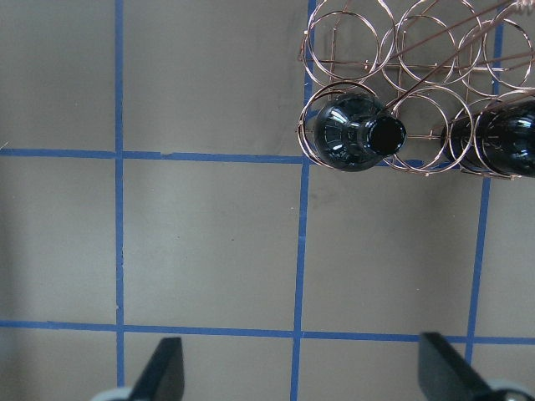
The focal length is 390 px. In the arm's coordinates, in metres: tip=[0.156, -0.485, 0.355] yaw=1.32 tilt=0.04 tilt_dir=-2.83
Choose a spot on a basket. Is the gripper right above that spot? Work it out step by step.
Basket: pixel (393, 50)
Spot straight below the gripper: (284, 227)
Gap right in the picture ≈ 0.129 m
Gap up in the picture ≈ 0.214 m
Picture right, in the arm's axes = (cos(yaw), sin(yaw)) = (cos(1.32), sin(1.32)) = (0.248, 0.969)
Picture up, in the arm's axes = (-sin(yaw), cos(yaw)) = (-0.969, 0.248)
Move = gap right × picture right + gap up × picture up = 0.129 × (0.248, 0.969) + 0.214 × (-0.969, 0.248) = (-0.175, 0.178) m
Target = tip + move = (0.156, -0.485) + (-0.175, 0.178) = (-0.019, -0.307) m
Length of the move = √((-0.175)² + 0.178²) = 0.250 m
Lined up (within 0.02 m)? 0.250 ≥ 0.02, so no
